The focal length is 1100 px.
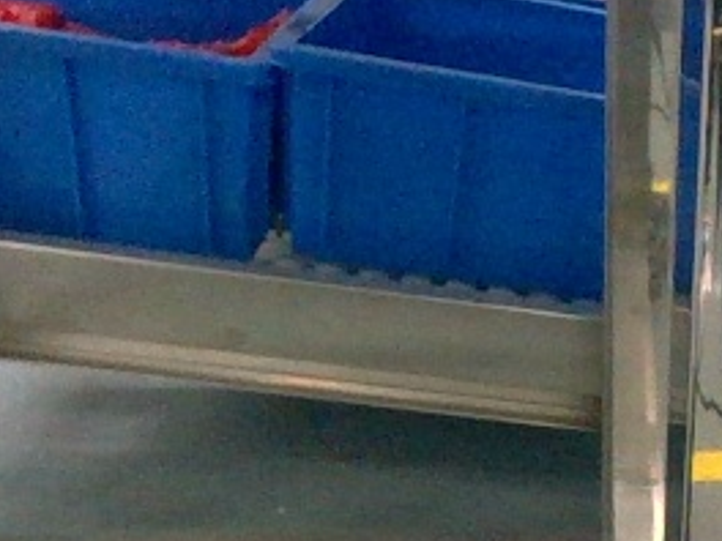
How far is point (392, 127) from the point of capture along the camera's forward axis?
2.824 ft

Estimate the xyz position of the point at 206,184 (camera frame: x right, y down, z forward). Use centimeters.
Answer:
(-11.5, -6.4, 90.5)

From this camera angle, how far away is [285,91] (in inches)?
34.52

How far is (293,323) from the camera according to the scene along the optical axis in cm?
88.7

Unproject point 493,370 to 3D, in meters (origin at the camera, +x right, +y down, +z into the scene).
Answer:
(0.105, 0.080, 0.874)

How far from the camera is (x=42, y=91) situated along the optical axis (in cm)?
89.0

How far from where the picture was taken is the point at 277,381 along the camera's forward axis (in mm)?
916

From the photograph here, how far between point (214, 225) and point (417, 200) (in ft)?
0.534

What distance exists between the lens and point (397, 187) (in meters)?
0.884

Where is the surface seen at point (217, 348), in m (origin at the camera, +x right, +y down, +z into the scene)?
(-0.111, 0.064, 0.909)

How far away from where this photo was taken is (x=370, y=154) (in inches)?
34.45

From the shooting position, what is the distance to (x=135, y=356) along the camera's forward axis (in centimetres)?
93.0

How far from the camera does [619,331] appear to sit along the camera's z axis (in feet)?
2.298
